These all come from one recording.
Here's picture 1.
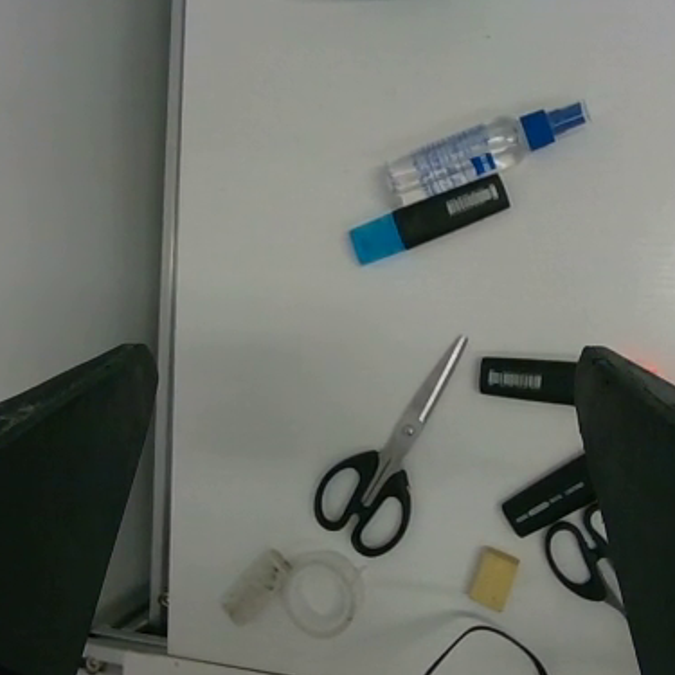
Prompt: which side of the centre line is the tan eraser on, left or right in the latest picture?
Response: right

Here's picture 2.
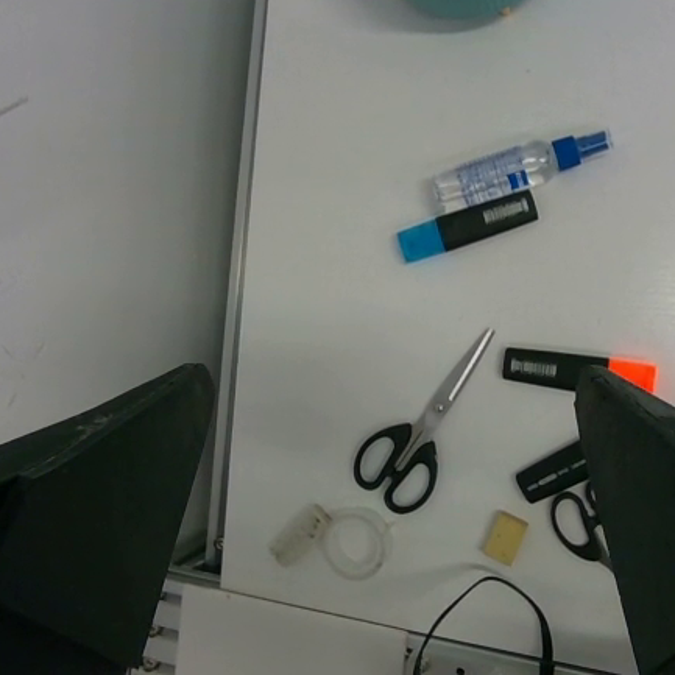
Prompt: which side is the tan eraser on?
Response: right

